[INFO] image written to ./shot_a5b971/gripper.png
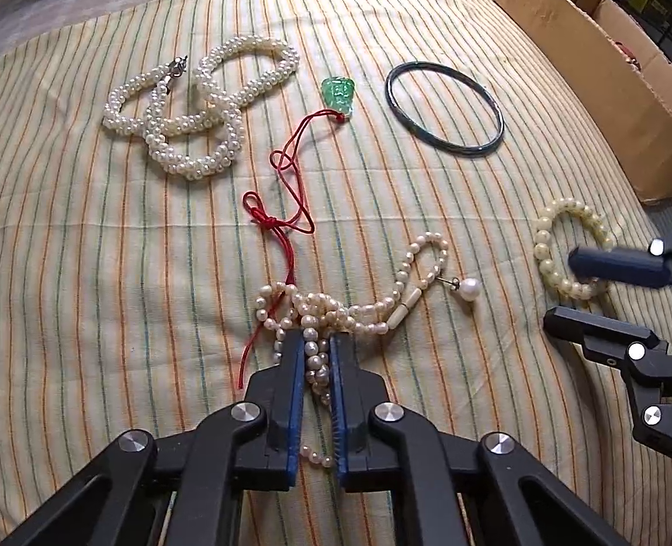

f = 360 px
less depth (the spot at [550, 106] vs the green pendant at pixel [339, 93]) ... The green pendant at pixel [339, 93]
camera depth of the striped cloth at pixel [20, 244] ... 0.110 m
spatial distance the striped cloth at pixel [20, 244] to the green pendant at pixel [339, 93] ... 0.168 m
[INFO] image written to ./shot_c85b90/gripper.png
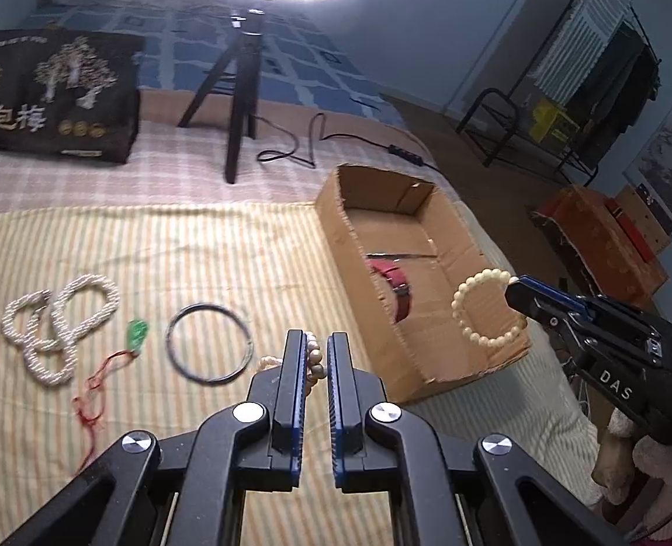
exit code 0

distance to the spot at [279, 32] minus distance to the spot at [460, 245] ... 0.506 m
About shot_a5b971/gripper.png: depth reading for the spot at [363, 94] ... 0.168 m
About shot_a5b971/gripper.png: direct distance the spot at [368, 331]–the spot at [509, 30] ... 0.291 m
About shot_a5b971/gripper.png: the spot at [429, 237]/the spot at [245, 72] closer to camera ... The spot at [429, 237]
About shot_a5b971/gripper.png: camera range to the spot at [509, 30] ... 0.235 m
